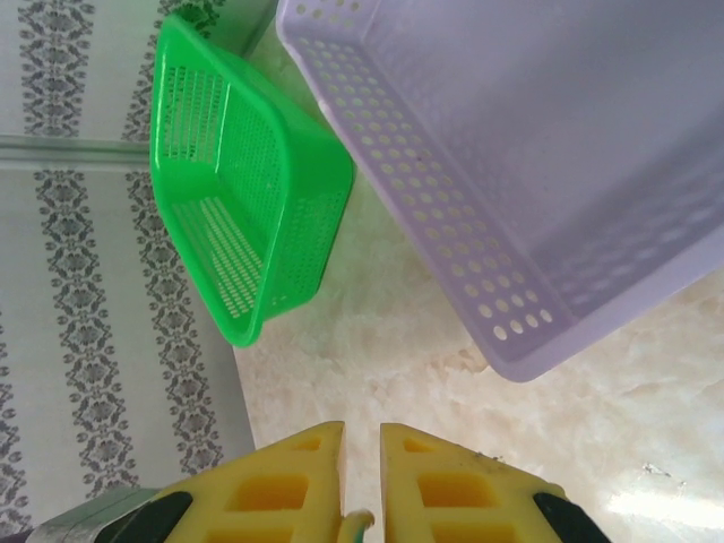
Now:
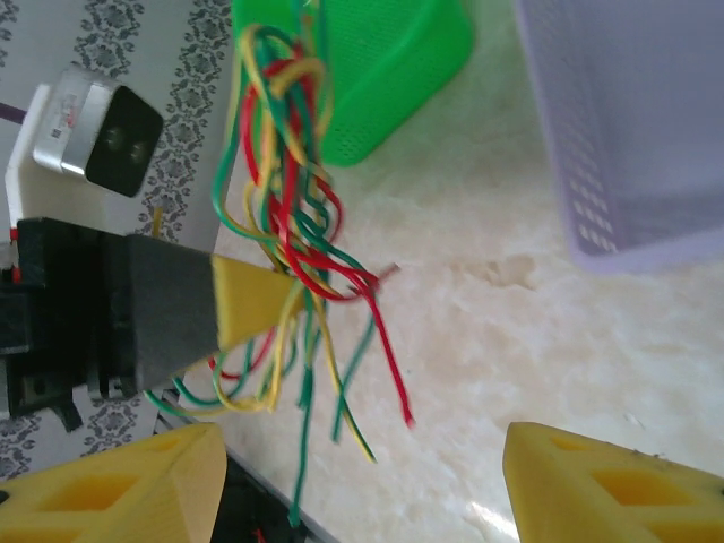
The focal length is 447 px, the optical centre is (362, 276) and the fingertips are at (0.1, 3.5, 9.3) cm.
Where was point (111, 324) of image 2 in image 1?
out of view
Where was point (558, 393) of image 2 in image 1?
[577, 461]
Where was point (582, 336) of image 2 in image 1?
[570, 401]
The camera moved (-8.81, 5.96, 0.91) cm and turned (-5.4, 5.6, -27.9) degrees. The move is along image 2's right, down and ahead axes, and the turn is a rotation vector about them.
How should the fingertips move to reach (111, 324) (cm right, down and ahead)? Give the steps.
In image 1: out of view, so can't triangulate
Depth ≈ 16.7 cm
Right of the camera = (x - centre x) · depth / focal length = (111 - 362) · 16.7 / 447 = -9.4 cm
Down from the camera = (y - centre y) · depth / focal length = (324 - 276) · 16.7 / 447 = 1.8 cm
Offset = (right, down, depth) - fingertips = (-9.4, 1.8, 16.7) - (0.1, 3.5, 9.3) = (-9.5, -1.7, 7.4) cm
Would the fingertips close on that exact spot? no
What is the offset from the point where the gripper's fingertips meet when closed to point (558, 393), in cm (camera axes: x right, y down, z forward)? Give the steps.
In image 1: (577, 461)
Lens distortion: small
With the camera's turn undone = (577, 461) rotated by (5.4, -5.6, 27.9) degrees = (427, 473)
Shift in x = 427 - 558 = -131 px
Pixels from centre = 427 - 362 = 65 px
Depth = (focal length · move right - pixels from centre · move ahead) / shift = (447 · (-8.81) - 65 · 0.91) / (-131) = (-3938.07 - 59.15) / (-131) = -3997.22 / (-131) = 30.5 cm
Right of the camera = (x - centre x) · depth / focal length = (558 - 362) · 30.5 / 447 = 13.4 cm
Down from the camera = (y - centre y) · depth / focal length = (393 - 276) · 30.5 / 447 = 8.0 cm
Offset = (right, down, depth) - fingertips = (13.4, 8.0, 30.5) - (0.1, 3.5, 9.3) = (13.3, 4.5, 21.2) cm
Would the fingertips close on that exact spot? no
